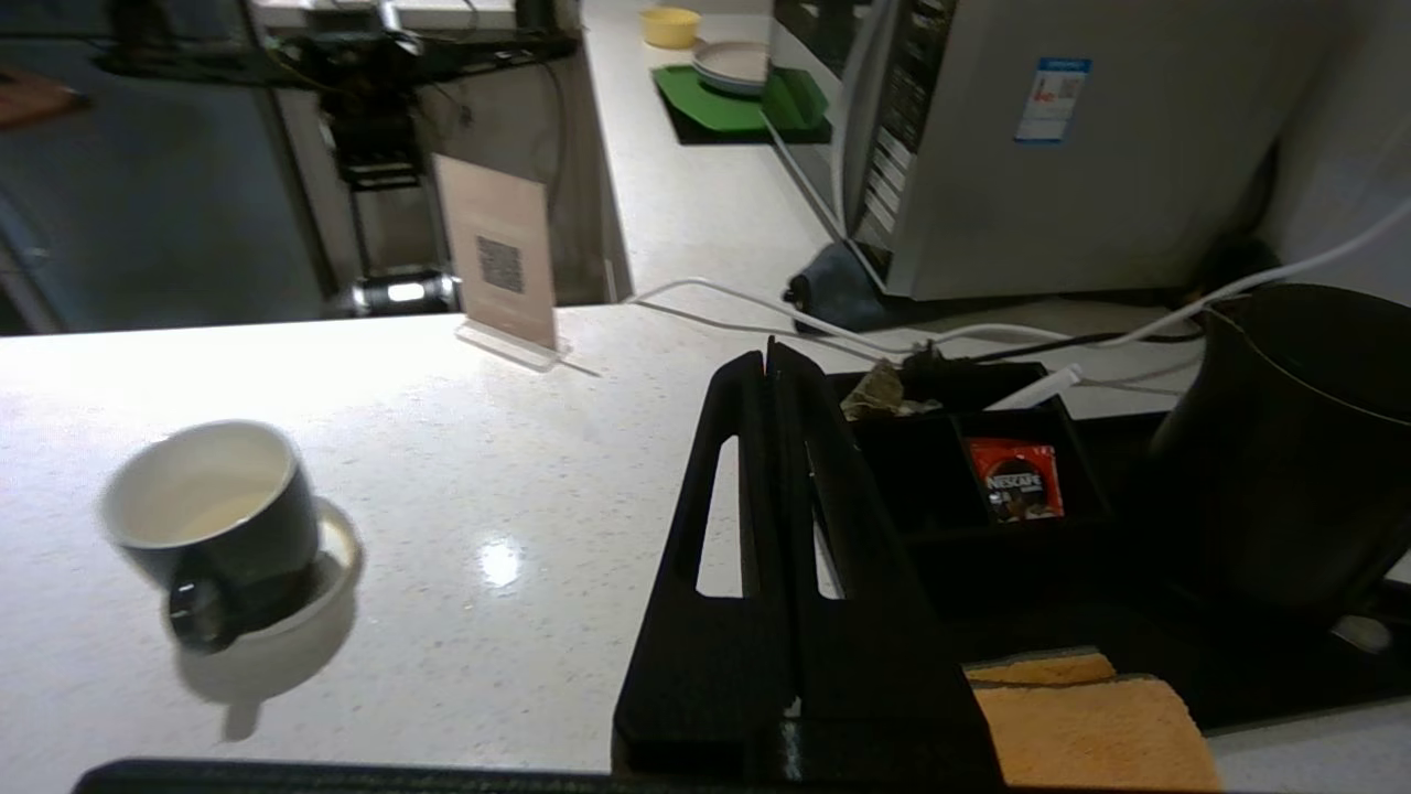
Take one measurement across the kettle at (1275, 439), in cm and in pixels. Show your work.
True size ≈ 20.0 cm
Edges: (1275, 286), (1275, 630)
Size in the image = 630 - 286 = 344 px
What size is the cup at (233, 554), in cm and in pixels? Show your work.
True size ≈ 11.7 cm
Edges: (173, 434), (268, 624)
Size in the image = √((268 - 173)² + (624 - 434)²) = 212 px
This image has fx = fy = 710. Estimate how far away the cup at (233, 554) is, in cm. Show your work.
Distance = focal length × true size / size in the image = 710 × 11.7 / 212 = 39.2 cm
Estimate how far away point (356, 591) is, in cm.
42.9
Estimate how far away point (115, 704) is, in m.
0.371
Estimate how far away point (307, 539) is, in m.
0.391
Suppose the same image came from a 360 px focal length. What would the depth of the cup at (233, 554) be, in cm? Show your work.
Distance = focal length × true size / size in the image = 360 × 11.7 / 212 = 19.9 cm
